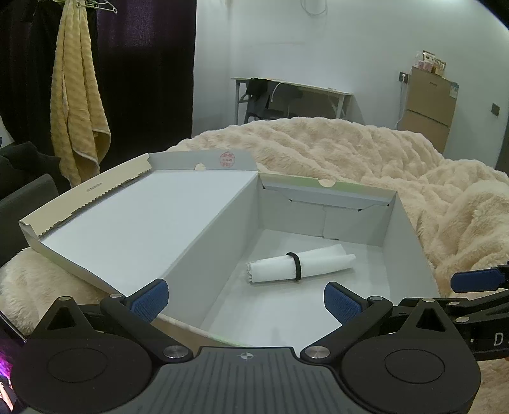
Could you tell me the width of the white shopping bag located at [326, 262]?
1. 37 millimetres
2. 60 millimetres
1.
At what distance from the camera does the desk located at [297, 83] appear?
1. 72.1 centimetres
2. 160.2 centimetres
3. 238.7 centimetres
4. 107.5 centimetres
2.
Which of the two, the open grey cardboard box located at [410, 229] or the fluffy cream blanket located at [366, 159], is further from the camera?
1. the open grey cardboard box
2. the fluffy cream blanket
2.
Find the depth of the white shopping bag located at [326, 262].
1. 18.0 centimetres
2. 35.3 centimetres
2.
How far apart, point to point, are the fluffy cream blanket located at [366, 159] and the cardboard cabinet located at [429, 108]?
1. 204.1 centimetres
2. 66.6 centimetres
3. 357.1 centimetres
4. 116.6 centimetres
4.
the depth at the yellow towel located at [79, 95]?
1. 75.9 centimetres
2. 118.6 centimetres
1.
